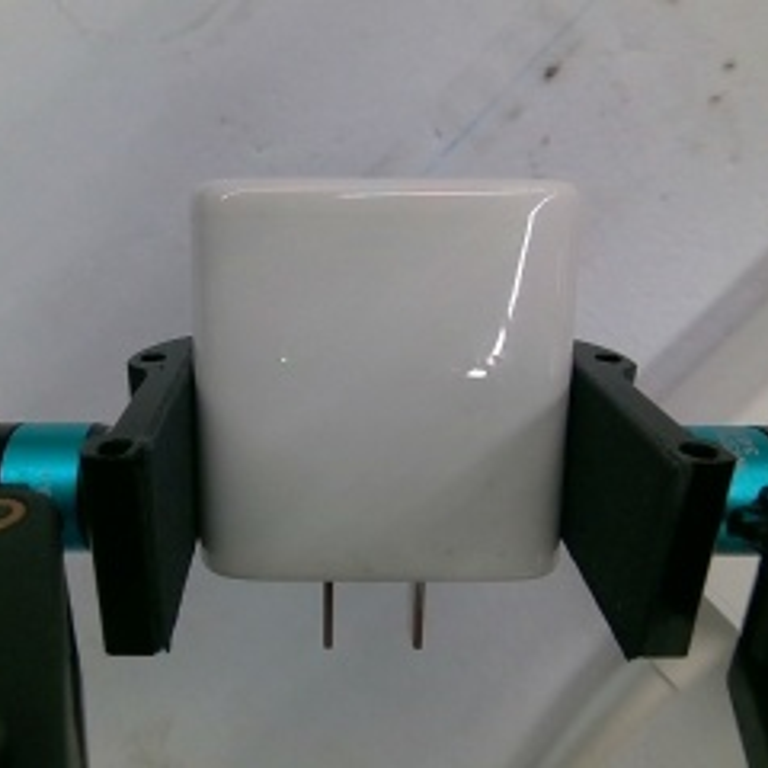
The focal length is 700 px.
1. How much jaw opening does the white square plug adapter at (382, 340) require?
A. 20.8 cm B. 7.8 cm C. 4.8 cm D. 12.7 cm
C.
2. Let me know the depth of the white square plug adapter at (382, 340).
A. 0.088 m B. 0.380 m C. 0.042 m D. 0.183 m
A.
